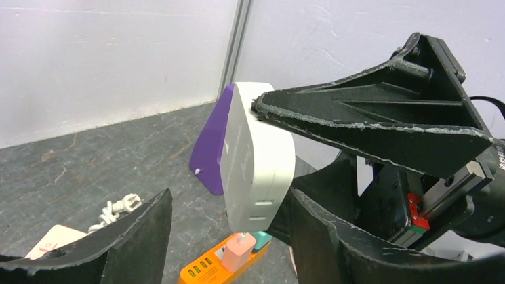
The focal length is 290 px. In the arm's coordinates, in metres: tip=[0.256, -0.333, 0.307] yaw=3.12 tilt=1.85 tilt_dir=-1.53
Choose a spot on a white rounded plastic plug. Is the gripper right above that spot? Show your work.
White rounded plastic plug: at (257, 160)
Where the gripper would land: (230, 197)
Gap right in the image ≈ 0.002 m
Gap up in the image ≈ -0.023 m (measured parallel to the ground, though from here the point appears above the landing spot)
Image right, in the arm's axes = (cos(yaw), sin(yaw)) = (cos(3.12), sin(3.12)) = (-1.000, 0.022)
Image up, in the arm's axes = (-sin(yaw), cos(yaw)) = (-0.022, -1.000)
Move = gap right × image right + gap up × image up = 0.002 × (-1.000, 0.022) + (-0.023) × (-0.022, -1.000) = (-0.001, 0.023) m
Goal = tip + move = (0.256, -0.333) + (-0.001, 0.023) = (0.255, -0.310) m
Length of the move = √((-0.001)² + 0.023²) = 0.023 m
Lined up (within 0.02 m)? 0.023 ≥ 0.02, so no
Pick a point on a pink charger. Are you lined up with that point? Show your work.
Pink charger: at (238, 250)
Where the gripper would land: (230, 197)
Gap right in the image ≈ 0.054 m
Gap up in the image ≈ 0.146 m (measured parallel to the ground, though from here the point appears below the landing spot)
Image right, in the arm's axes = (cos(yaw), sin(yaw)) = (cos(3.12), sin(3.12)) = (-1.000, 0.022)
Image up, in the arm's axes = (-sin(yaw), cos(yaw)) = (-0.022, -1.000)
Move = gap right × image right + gap up × image up = 0.054 × (-1.000, 0.022) + 0.146 × (-0.022, -1.000) = (-0.057, -0.145) m
Goal = tip + move = (0.256, -0.333) + (-0.057, -0.145) = (0.199, -0.478) m
Length of the move = √((-0.057)² + (-0.145)²) = 0.156 m
Lined up (within 0.02 m)? 0.156 ≥ 0.02, so no
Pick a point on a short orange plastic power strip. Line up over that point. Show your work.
Short orange plastic power strip: at (210, 275)
Where the gripper would land: (230, 197)
Gap right in the image ≈ 0.023 m (measured parallel to the ground, though from here the point appears left of the landing spot)
Gap up in the image ≈ 0.131 m (measured parallel to the ground, though from here the point appears below the landing spot)
Image right, in the arm's axes = (cos(yaw), sin(yaw)) = (cos(3.12), sin(3.12)) = (-1.000, 0.022)
Image up, in the arm's axes = (-sin(yaw), cos(yaw)) = (-0.022, -1.000)
Move = gap right × image right + gap up × image up = 0.023 × (-1.000, 0.022) + 0.131 × (-0.022, -1.000) = (-0.026, -0.130) m
Goal = tip + move = (0.256, -0.333) + (-0.026, -0.130) = (0.230, -0.463) m
Length of the move = √((-0.026)² + (-0.130)²) = 0.133 m
Lined up already (within 0.02 m)? 0.133 ≥ 0.02, so no
